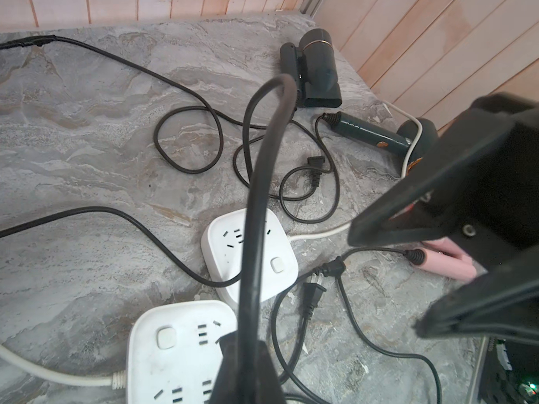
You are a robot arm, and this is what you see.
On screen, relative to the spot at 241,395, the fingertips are higher.
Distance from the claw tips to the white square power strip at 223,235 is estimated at 19 centimetres.
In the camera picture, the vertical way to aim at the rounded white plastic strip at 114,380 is down.
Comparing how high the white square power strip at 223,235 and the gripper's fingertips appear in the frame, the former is higher.
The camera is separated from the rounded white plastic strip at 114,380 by 20 centimetres.
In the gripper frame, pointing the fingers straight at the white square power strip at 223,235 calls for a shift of 2 centimetres to the left and 6 centimetres down.
